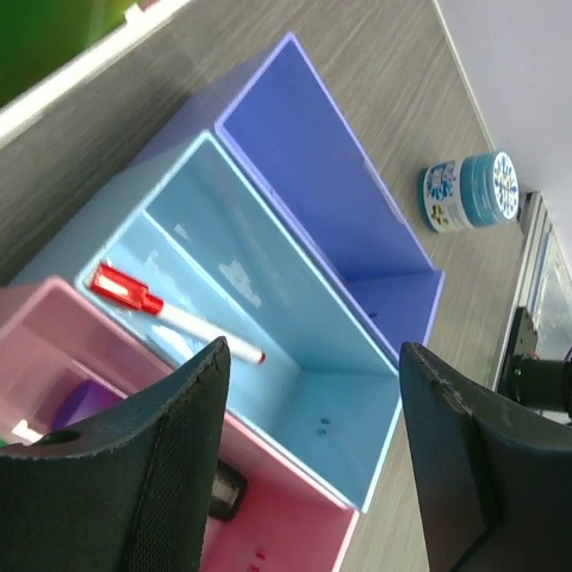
(1) how far r the fingers from the pink tray at pixel (24, 342)
Solution: 11.6 centimetres
(2) I want to know the distance between the gripper fingertips and the red cap at pixel (117, 286).
Solution: 9.9 centimetres
(3) How far must the jaws travel forward to reach the level of the blue-lidded pot at pixel (472, 193)?
Solution: 23.3 centimetres
(4) is the blue-lidded pot at pixel (472, 193) left of the jaws
Solution: Nope
